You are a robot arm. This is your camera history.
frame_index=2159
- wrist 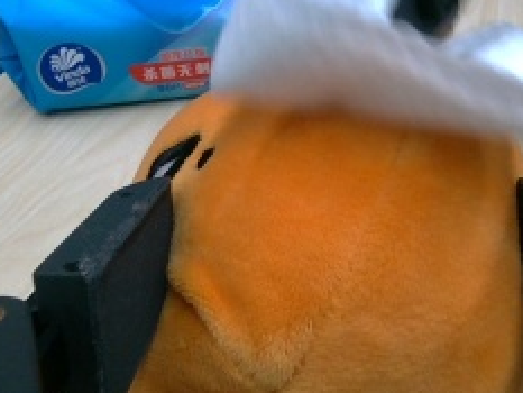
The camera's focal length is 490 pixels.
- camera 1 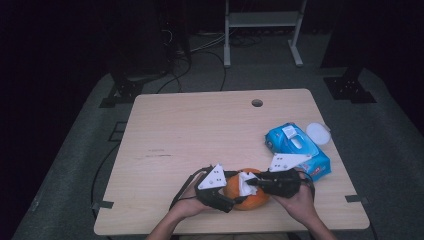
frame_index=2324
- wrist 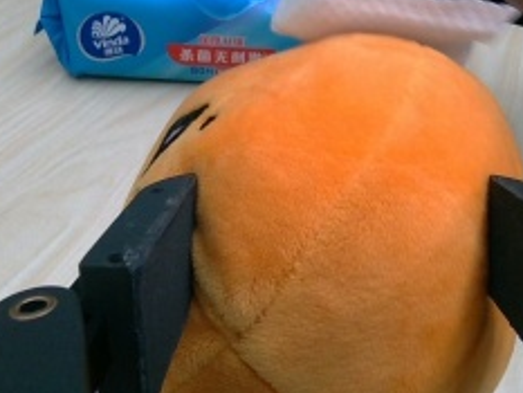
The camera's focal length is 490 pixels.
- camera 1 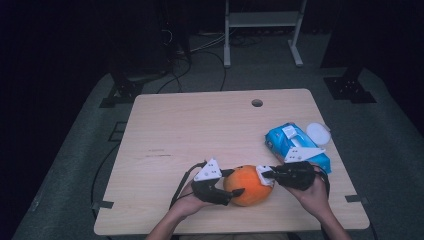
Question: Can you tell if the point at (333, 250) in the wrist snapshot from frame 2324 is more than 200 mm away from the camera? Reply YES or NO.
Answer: NO.

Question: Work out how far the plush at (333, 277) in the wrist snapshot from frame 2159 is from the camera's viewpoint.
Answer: 75 mm.

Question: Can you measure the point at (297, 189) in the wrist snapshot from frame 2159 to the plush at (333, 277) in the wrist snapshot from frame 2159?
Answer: 15 mm.

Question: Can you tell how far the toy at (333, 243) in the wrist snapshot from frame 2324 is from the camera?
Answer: 95 mm.

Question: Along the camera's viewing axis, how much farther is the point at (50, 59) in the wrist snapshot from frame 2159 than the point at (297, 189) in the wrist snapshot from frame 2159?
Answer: 184 mm.

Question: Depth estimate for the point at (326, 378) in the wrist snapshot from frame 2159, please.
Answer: 73 mm.

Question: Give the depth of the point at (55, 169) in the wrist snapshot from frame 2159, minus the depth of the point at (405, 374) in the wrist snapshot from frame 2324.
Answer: 179 mm.

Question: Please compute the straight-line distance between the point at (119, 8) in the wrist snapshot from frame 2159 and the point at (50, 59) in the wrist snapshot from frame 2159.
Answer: 47 mm.

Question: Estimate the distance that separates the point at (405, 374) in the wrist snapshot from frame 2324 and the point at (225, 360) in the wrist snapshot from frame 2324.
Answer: 30 mm.

